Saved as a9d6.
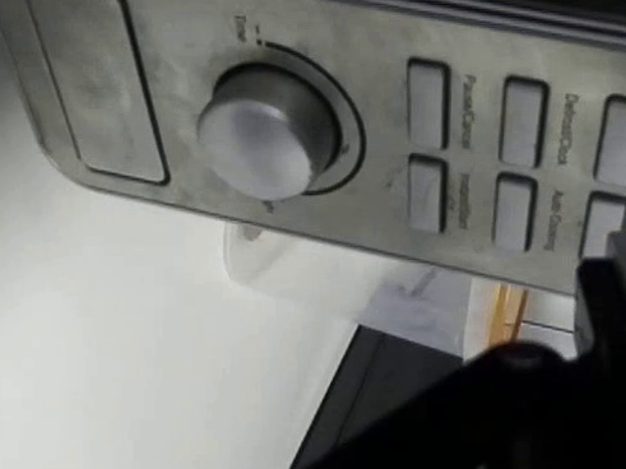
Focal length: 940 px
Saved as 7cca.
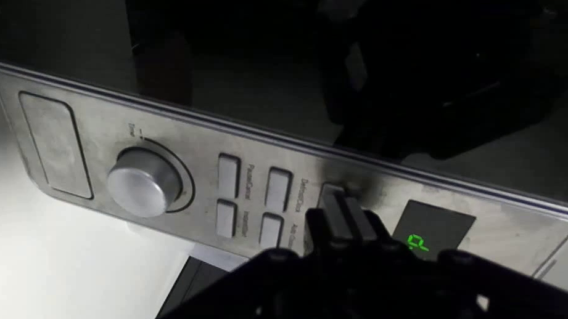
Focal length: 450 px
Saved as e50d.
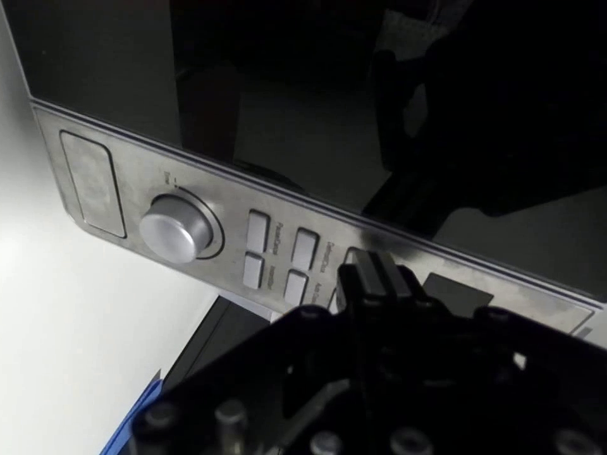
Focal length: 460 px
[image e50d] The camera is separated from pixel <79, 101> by eighteen centimetres.
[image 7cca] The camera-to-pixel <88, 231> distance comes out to thirty-five centimetres.
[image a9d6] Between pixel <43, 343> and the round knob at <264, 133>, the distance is fifteen centimetres.
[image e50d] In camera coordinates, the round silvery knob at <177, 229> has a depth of twenty centimetres.
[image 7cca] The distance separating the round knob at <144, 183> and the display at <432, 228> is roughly twelve centimetres.
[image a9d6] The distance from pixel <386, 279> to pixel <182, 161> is seventeen centimetres.
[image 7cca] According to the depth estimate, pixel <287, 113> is sixteen centimetres from the camera.
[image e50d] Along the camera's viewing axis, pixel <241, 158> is seventeen centimetres out.
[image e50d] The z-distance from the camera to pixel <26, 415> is thirty-two centimetres.
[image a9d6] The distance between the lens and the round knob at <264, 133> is twenty-one centimetres.
